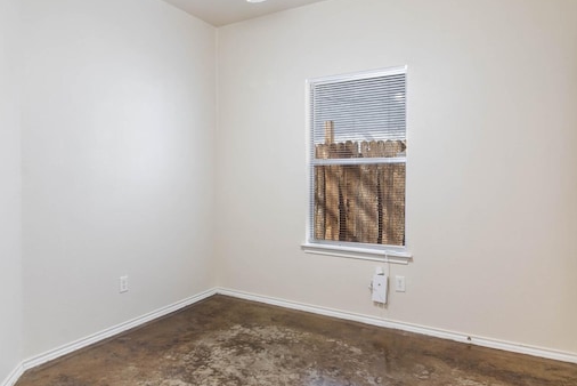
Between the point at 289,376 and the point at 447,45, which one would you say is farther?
the point at 447,45

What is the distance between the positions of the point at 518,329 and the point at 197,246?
266 cm

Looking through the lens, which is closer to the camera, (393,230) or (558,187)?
(558,187)

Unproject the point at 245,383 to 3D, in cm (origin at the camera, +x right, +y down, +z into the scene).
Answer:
(-25, 109, 228)

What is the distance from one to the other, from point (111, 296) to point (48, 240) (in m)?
0.69

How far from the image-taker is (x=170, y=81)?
3389 mm

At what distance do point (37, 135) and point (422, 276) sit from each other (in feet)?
9.41

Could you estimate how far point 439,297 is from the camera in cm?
300

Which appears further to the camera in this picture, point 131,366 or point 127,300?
point 127,300

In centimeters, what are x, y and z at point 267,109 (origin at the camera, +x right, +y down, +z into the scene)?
(-20, -79, 367)

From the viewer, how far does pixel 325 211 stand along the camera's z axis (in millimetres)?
3546

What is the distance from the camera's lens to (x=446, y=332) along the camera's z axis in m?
2.98

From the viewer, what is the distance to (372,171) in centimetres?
331

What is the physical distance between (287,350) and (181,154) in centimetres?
192

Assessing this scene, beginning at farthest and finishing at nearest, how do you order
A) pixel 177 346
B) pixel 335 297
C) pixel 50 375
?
pixel 335 297 → pixel 177 346 → pixel 50 375

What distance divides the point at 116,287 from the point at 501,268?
110 inches

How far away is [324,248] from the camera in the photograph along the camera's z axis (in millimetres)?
3449

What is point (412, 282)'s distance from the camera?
10.1ft

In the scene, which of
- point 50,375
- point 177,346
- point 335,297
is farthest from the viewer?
point 335,297

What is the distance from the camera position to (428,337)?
2.99 m

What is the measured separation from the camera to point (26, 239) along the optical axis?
232cm

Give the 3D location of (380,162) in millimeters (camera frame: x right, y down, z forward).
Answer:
(750, -251, 3256)

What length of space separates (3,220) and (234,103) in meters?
2.30
